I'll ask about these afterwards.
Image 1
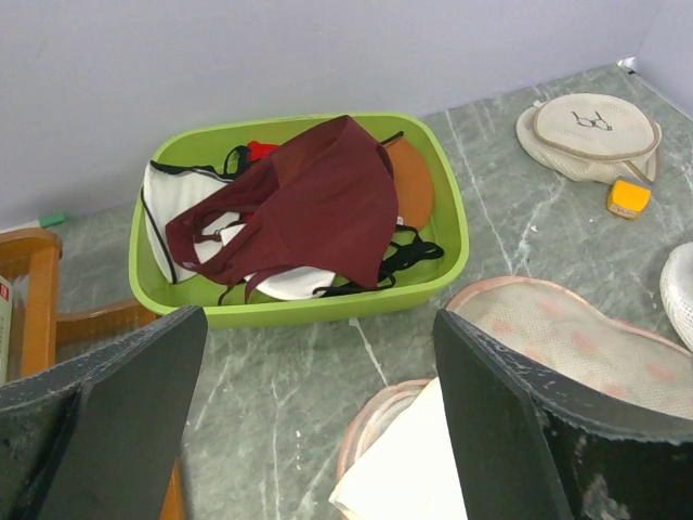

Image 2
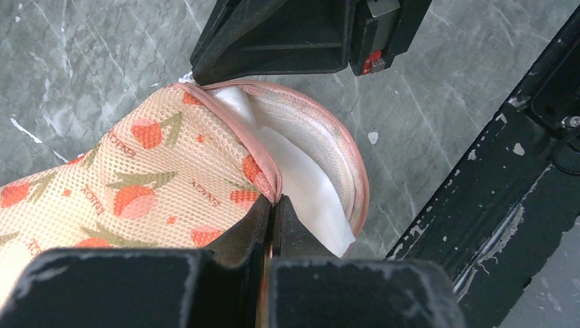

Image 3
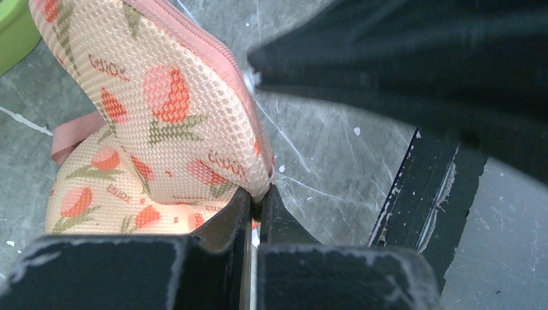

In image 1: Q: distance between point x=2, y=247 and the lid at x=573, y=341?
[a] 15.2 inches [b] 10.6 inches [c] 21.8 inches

c

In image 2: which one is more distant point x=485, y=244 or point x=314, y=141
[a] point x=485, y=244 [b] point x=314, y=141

a

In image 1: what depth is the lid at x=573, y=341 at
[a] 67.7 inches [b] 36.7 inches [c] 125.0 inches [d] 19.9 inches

d

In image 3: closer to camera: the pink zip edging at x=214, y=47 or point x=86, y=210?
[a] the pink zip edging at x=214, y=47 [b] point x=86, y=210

a

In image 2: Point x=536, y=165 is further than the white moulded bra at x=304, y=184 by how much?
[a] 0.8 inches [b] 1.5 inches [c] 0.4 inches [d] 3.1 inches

d

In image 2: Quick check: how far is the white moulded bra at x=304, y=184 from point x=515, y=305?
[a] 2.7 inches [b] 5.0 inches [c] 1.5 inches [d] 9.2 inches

d

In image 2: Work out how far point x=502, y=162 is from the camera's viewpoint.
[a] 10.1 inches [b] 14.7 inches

a

